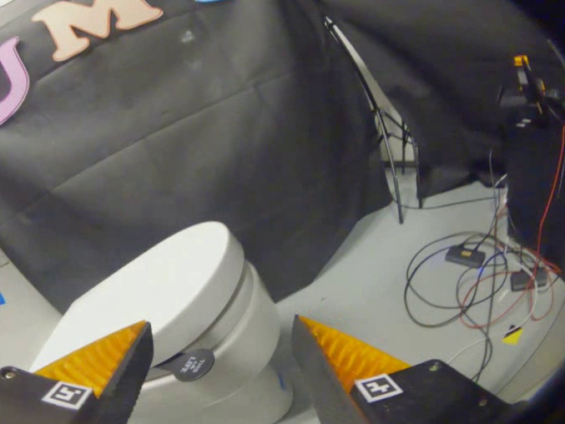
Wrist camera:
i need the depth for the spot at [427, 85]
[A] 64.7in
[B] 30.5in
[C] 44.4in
B
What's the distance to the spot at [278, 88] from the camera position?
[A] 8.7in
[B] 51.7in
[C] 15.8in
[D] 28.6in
D
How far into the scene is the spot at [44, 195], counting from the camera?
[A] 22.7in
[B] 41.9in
A
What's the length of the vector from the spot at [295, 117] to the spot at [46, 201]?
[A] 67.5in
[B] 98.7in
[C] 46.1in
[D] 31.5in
D
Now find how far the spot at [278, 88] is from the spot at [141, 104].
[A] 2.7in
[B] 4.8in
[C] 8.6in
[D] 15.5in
D
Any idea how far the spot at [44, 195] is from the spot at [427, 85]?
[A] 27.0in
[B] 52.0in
B
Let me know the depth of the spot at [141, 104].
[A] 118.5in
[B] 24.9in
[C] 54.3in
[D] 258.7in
B
